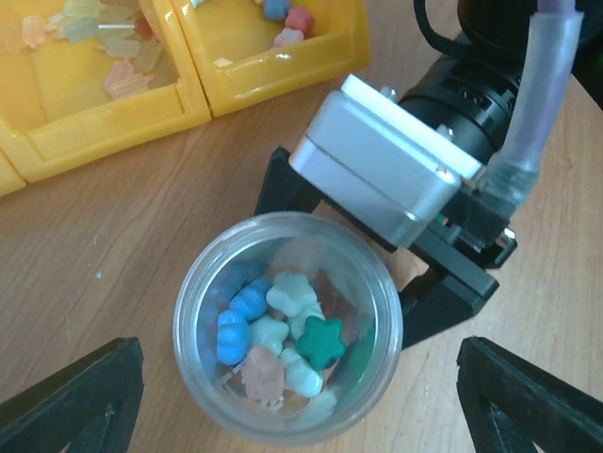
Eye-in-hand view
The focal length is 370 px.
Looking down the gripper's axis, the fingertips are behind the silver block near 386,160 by 20 mm.
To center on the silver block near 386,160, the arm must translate right.
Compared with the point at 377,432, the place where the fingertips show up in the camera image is higher.
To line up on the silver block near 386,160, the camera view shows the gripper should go up.
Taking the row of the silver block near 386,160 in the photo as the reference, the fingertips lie below it.
